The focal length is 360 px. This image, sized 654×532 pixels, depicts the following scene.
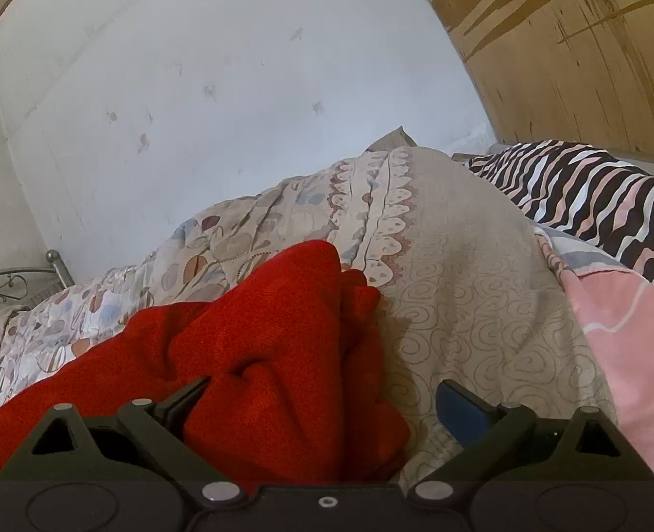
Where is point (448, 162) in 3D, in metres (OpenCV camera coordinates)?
(0.188, -0.164, 0.530)

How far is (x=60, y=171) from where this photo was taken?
1575 millimetres

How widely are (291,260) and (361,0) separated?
1.490 m

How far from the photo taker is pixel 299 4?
1215 millimetres

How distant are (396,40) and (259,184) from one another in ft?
2.716

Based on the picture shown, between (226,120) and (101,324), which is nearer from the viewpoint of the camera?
(101,324)

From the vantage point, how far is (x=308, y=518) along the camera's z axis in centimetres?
4.6

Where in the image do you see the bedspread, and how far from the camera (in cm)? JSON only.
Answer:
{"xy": [470, 314], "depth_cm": 18.3}

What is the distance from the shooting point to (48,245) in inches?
68.36

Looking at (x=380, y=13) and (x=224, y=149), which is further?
(x=224, y=149)

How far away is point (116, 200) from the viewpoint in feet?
5.227

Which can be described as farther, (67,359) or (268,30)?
(268,30)

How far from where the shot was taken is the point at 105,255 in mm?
1705

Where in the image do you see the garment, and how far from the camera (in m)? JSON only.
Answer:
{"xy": [284, 353], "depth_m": 0.117}

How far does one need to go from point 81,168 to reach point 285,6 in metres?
1.286

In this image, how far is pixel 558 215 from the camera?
33.8 centimetres

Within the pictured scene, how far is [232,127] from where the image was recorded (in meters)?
1.423

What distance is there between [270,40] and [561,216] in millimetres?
1384

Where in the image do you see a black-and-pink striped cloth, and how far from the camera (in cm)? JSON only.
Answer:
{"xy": [616, 197], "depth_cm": 24.9}

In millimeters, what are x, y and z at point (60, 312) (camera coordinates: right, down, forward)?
(-717, 108, 779)
